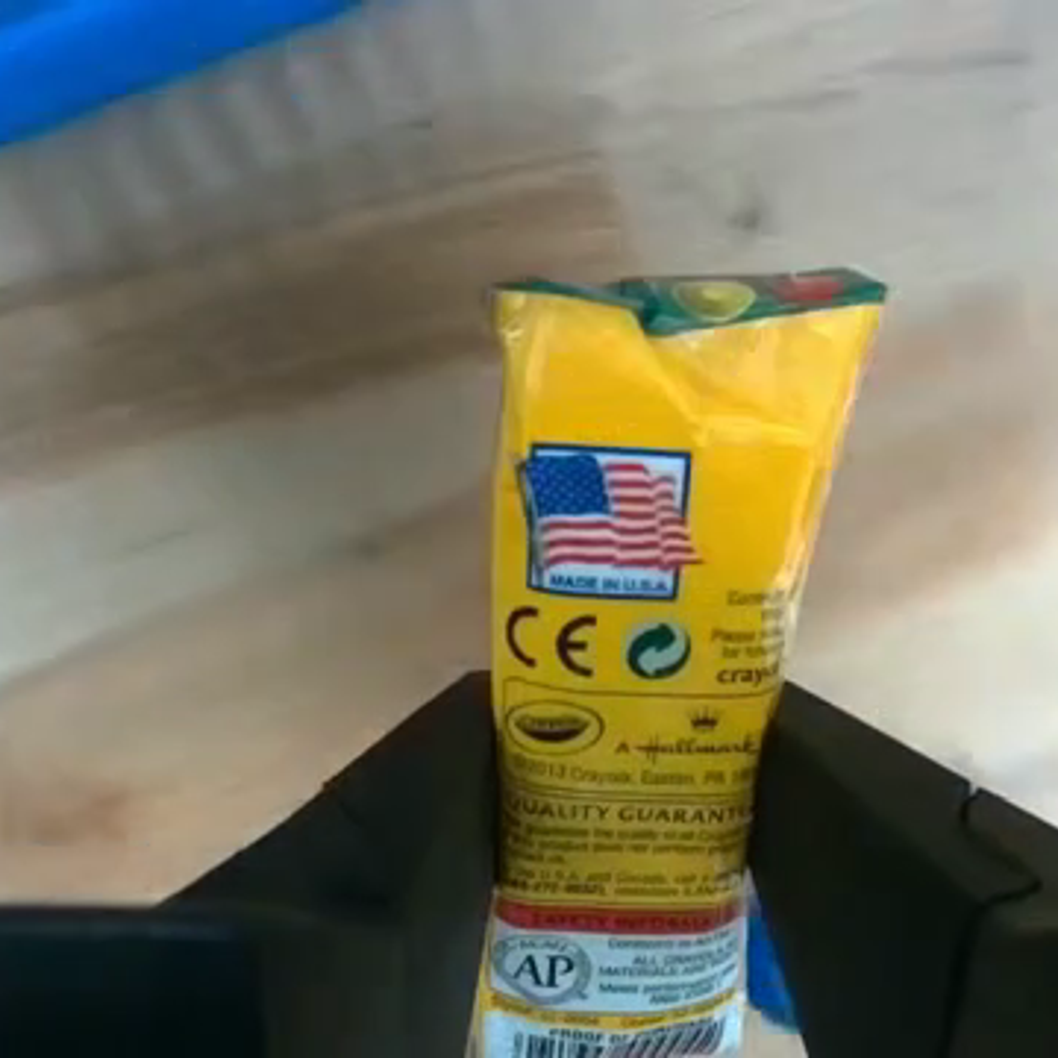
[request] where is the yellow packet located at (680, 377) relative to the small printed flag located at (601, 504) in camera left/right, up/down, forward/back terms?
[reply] right 0.6 cm, then up 1.0 cm, then back 0.3 cm
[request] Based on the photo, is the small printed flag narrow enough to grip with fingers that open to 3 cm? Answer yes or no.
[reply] yes
